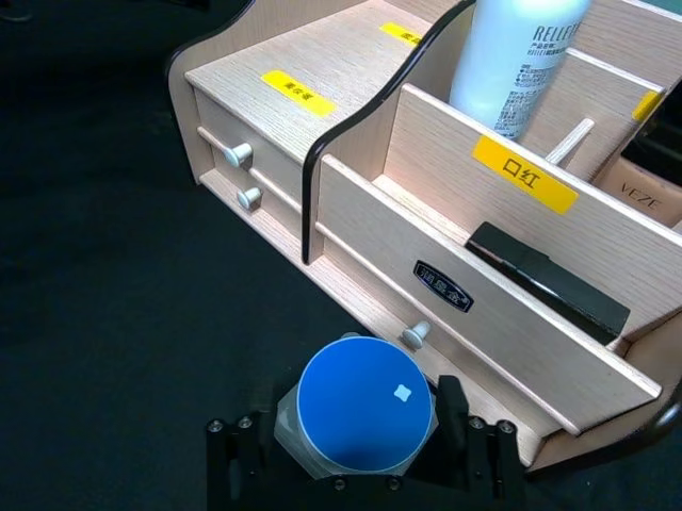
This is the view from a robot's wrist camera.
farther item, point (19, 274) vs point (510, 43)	point (19, 274)
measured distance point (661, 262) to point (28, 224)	14 inches
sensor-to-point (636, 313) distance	7 inches
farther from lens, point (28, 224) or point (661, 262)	point (28, 224)
